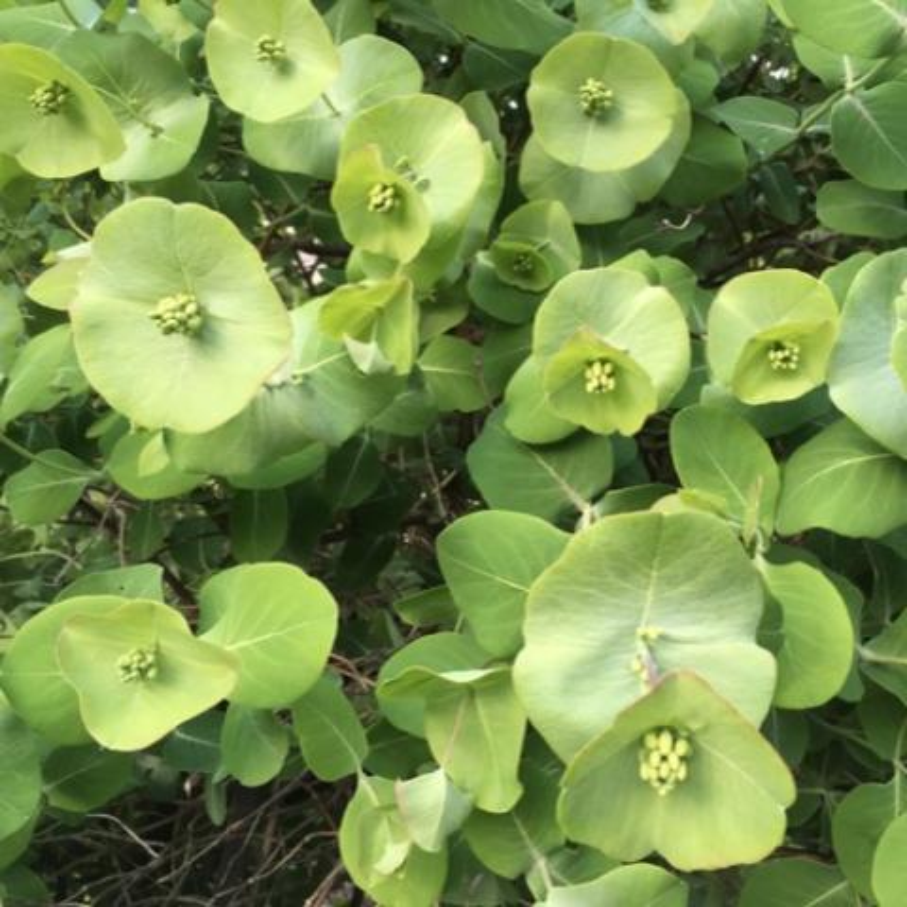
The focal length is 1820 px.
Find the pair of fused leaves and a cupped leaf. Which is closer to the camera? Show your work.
Pair of fused leaves: at (176, 316), depth ≈ 53.1 cm
Cupped leaf: at (639, 624), depth ≈ 47.2 cm
Comparison: 47.2 < 53.1
Closer: cupped leaf
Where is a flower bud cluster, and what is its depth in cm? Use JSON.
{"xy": [664, 758], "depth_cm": 46.3}
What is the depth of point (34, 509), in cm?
64.0
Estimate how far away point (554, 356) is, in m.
0.530
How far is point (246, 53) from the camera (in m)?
0.585
